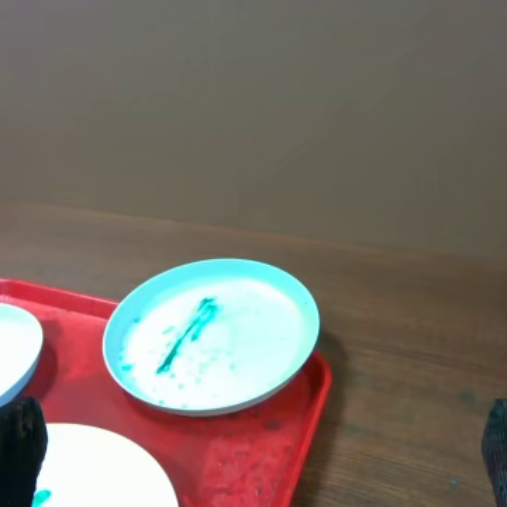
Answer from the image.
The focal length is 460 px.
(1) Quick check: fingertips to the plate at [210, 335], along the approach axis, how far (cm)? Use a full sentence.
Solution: The axial distance from the jaws to the plate at [210, 335] is 26.3 cm.
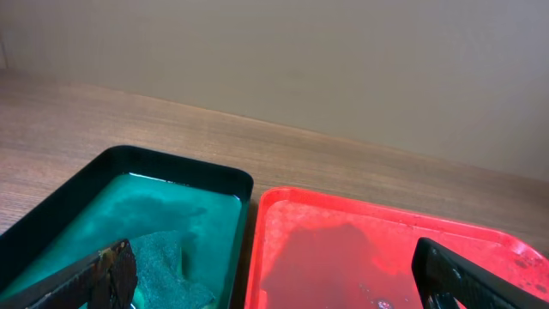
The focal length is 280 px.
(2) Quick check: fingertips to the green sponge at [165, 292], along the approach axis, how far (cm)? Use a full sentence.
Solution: The axial distance from the jaws to the green sponge at [165, 292] is 8.0 cm.
